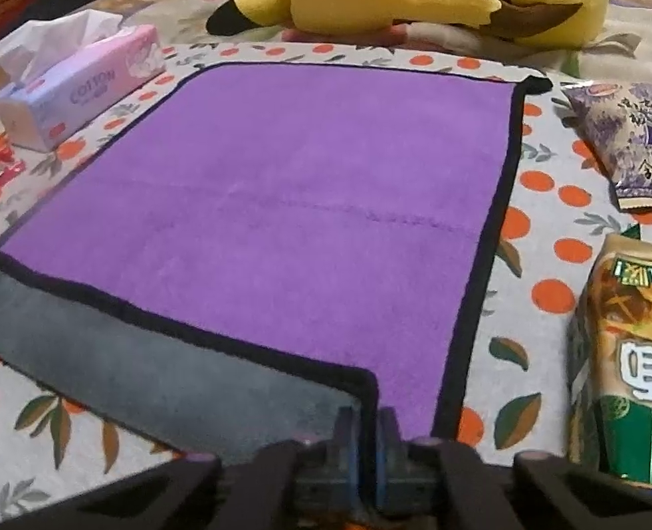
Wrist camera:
So how far away from us is the surface at (209, 34) in this picture? Roughly is fine. Answer: 0.60 metres
What's the distance to the surface at (5, 219) from the camera position? Roughly is fine. Answer: 0.31 metres
Depth difference? the surface at (476, 380) vs. the surface at (242, 487). Roughly is fine. Answer: 0.10 metres
Can you see whether the surface at (513, 236) or the surface at (411, 124) is farther from the camera? Answer: the surface at (411, 124)
If I'm looking through this camera, how far away is the surface at (335, 467)? Roughly is fine. Answer: 0.09 metres
